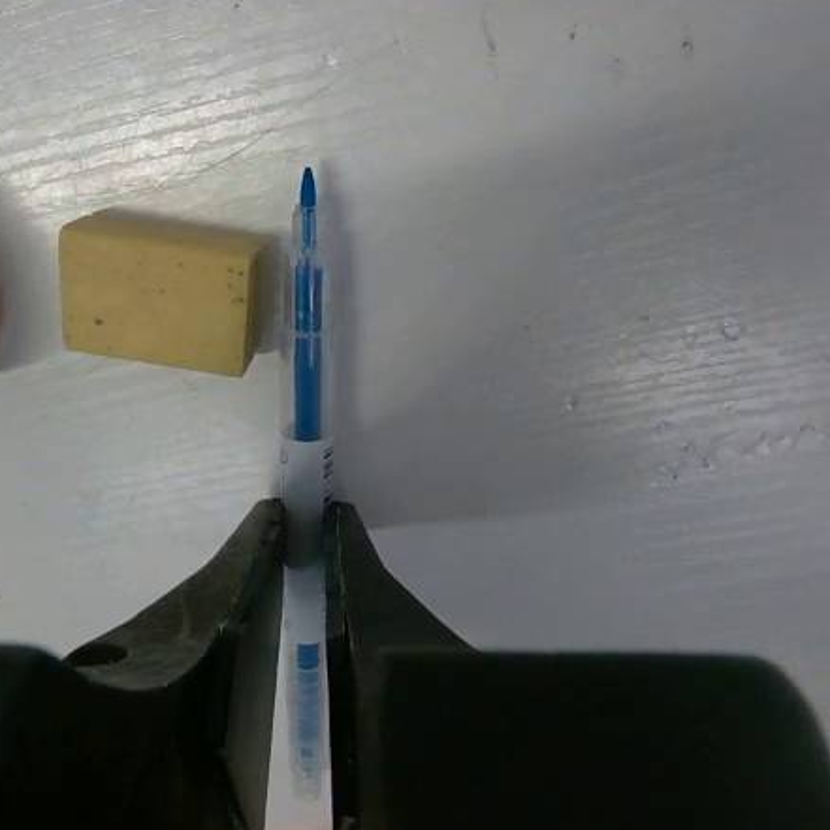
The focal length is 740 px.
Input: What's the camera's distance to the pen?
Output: 13.7 cm.
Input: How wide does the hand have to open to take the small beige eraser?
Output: 3.3 cm.
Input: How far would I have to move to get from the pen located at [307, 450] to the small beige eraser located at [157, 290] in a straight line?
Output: 3.9 cm.
